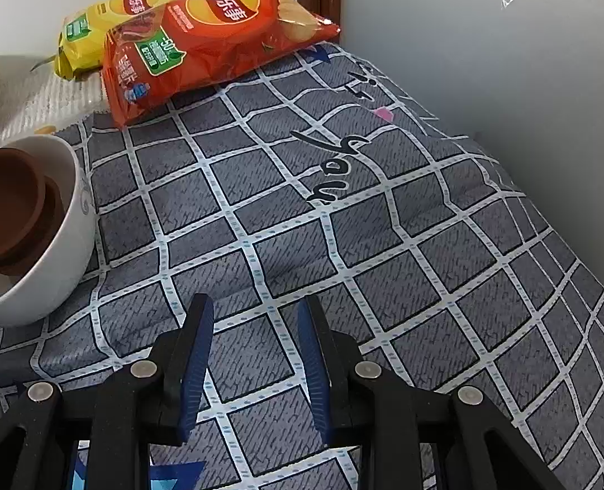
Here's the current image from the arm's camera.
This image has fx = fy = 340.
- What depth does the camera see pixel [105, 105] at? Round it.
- 25 centimeters
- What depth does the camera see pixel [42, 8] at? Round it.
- 27 centimeters
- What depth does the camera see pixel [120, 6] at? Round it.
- 27 centimeters
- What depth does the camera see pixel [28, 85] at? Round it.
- 29 centimeters
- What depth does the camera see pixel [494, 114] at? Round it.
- 30 centimeters
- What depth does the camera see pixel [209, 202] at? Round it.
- 20 centimeters
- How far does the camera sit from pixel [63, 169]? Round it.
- 16 centimeters
